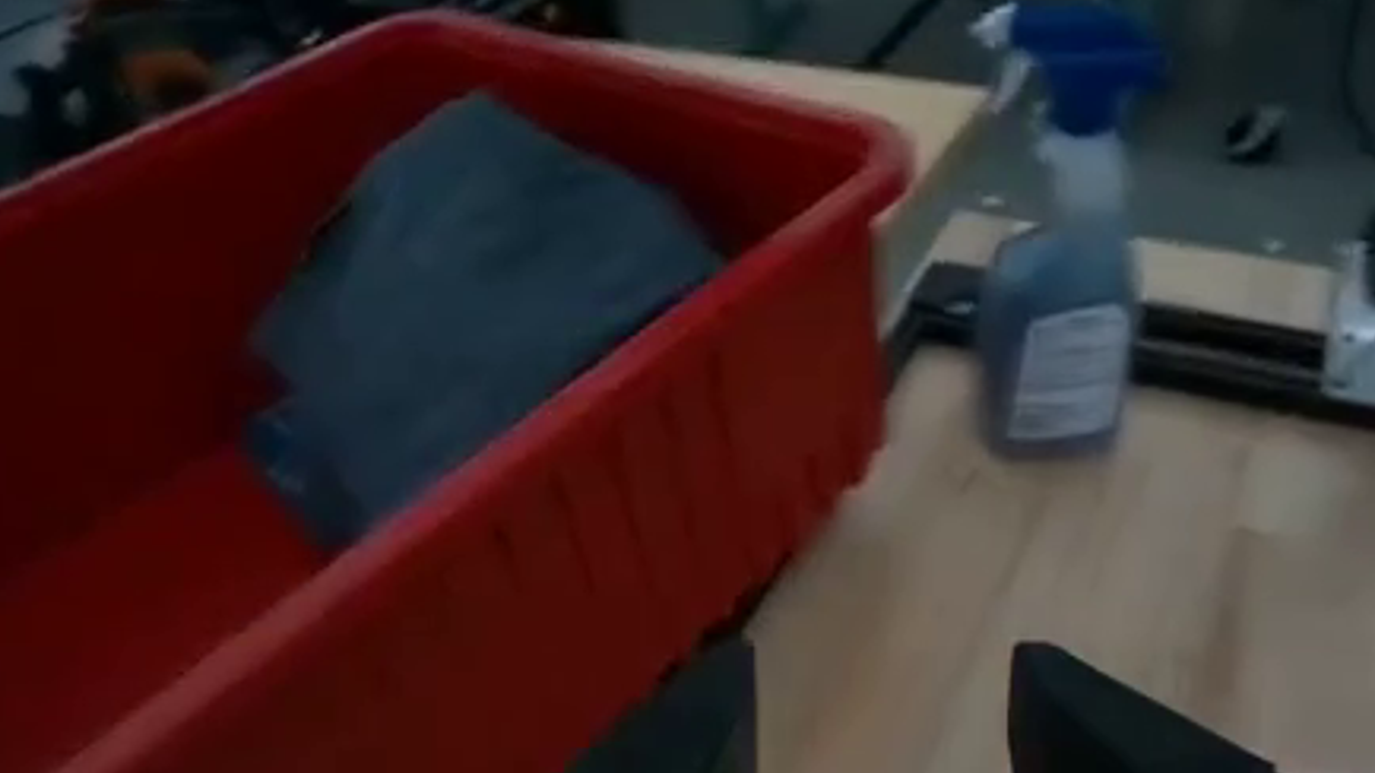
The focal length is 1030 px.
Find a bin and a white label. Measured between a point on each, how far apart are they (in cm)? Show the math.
Bin: at (77, 711), depth ≈ 54.3 cm
White label: at (1078, 343), depth ≈ 61.9 cm
Difference in the image plane ≈ 59.2 cm
Depth difference = 61.9 - 54.3 = 7.6 cm
Distance = sqrt(difference in the image plane^2 + depth difference^2) = sqrt(59.2^2 + 7.6^2) = 59.7 cm
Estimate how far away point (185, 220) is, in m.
0.625
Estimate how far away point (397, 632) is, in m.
0.370
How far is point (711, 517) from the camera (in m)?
0.516
